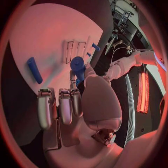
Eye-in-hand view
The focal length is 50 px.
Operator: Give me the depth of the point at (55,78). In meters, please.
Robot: approximately 0.148 m
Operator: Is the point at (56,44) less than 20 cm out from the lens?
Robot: yep
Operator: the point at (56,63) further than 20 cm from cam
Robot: nope
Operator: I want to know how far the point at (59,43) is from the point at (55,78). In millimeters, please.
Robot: approximately 96 mm
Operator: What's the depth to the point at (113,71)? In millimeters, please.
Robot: approximately 295 mm
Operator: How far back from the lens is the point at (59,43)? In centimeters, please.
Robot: approximately 8.7 cm
